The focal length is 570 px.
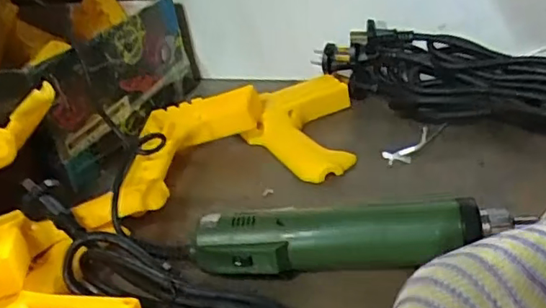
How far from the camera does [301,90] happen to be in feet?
1.938

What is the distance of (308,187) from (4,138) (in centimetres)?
24.2

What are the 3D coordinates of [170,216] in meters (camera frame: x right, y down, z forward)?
(-0.084, 0.051, 0.462)

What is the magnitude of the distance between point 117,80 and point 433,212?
0.336m

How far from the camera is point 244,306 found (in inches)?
13.35

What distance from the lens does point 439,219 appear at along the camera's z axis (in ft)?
1.190

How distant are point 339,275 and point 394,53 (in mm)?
263

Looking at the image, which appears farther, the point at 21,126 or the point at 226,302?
the point at 21,126

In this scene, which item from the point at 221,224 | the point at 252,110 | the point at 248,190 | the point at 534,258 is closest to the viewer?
the point at 534,258

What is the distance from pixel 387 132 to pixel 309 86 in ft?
0.341

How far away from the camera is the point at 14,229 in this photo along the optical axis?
0.394 metres

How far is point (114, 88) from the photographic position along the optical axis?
21.69 inches

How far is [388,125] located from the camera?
54.2 cm

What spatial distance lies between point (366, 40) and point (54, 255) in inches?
13.17

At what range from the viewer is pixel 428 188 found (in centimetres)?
48.0

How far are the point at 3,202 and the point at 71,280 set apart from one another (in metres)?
0.128

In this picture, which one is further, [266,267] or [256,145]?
[256,145]

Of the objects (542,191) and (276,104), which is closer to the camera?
(542,191)

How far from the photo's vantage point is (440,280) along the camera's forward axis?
0.173m

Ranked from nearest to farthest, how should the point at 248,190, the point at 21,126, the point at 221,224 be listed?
the point at 221,224 < the point at 21,126 < the point at 248,190

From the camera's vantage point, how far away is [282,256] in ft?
1.179

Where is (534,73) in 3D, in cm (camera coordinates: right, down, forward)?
(23.8, -7.3, 51.3)

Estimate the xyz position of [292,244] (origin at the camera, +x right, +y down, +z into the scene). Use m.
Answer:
(0.013, 0.060, 0.371)
